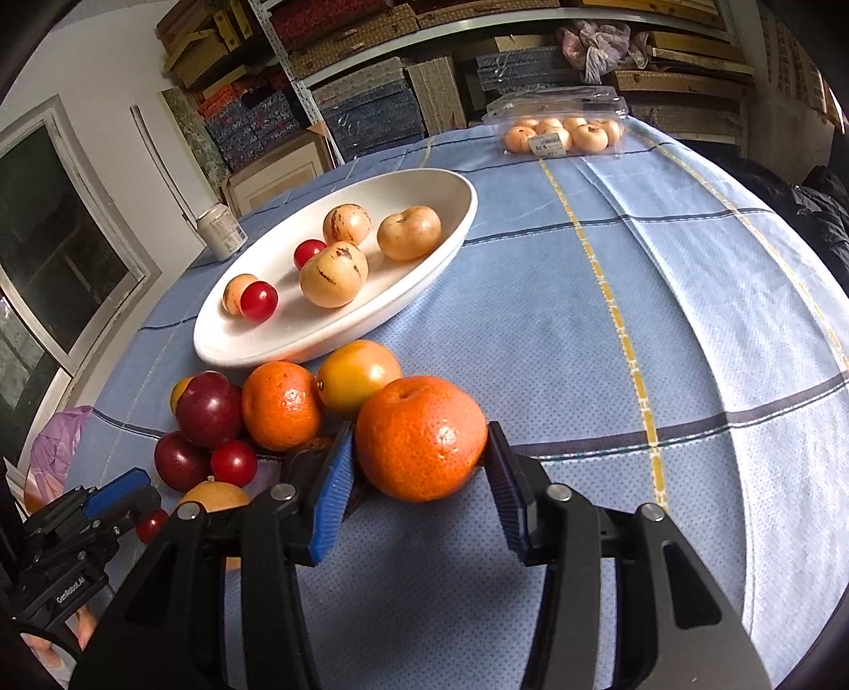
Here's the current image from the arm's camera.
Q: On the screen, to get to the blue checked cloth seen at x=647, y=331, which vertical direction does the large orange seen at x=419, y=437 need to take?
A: up
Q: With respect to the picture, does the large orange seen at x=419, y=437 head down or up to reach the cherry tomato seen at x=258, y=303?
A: up
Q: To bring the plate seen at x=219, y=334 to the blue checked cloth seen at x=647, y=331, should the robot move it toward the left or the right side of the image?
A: right
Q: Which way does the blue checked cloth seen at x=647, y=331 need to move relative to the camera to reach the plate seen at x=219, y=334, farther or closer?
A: farther
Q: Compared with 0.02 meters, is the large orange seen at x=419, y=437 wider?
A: yep
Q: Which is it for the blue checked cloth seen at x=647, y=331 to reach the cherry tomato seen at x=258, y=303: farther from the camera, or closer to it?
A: farther
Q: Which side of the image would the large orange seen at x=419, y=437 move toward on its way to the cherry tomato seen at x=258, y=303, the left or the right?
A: left
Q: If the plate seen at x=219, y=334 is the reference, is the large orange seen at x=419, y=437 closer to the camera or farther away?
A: closer
